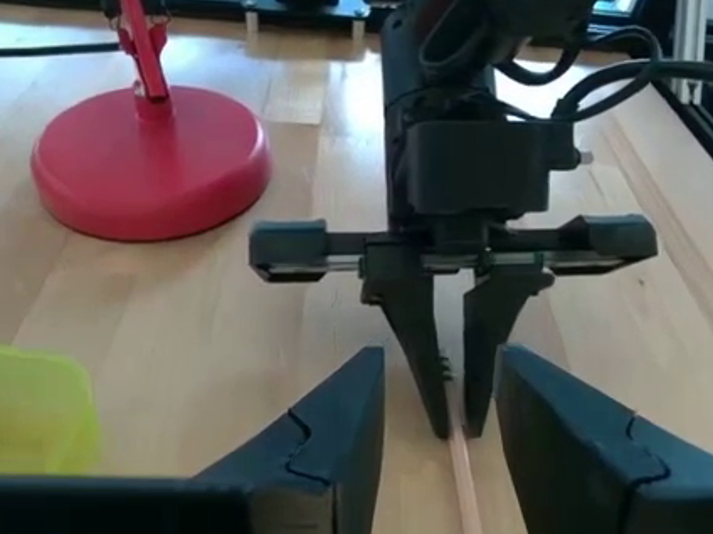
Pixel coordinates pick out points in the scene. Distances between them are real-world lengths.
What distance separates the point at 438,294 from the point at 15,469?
223 mm

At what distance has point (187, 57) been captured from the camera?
0.506 meters

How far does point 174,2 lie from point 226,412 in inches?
18.43

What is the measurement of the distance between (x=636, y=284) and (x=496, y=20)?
0.716ft

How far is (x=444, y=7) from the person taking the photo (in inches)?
8.54

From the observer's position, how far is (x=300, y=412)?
74mm

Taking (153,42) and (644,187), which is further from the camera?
(644,187)

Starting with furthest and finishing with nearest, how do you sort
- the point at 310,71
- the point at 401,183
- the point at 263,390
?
the point at 310,71 > the point at 263,390 > the point at 401,183

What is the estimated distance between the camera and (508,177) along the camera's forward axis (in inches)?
8.13

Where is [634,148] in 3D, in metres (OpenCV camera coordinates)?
(0.237, -0.101, 0.456)

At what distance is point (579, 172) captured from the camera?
16.84 inches

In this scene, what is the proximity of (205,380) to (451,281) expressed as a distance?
0.500 feet

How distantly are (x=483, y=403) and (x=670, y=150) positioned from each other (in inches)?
13.13

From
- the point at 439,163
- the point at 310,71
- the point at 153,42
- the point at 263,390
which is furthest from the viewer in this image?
the point at 310,71

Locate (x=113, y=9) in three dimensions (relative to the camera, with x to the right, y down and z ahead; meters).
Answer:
(-0.138, -0.147, 0.313)

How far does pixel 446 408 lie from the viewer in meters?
0.255

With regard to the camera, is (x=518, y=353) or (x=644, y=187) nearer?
(x=518, y=353)

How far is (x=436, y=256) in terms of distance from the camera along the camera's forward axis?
232 mm

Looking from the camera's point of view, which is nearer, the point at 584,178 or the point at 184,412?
the point at 184,412

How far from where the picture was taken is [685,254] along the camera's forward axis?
14.37 inches

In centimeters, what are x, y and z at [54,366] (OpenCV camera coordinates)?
(-12.4, 4.1, 22.6)

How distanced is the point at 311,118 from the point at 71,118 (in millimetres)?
176

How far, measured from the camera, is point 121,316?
0.291 meters
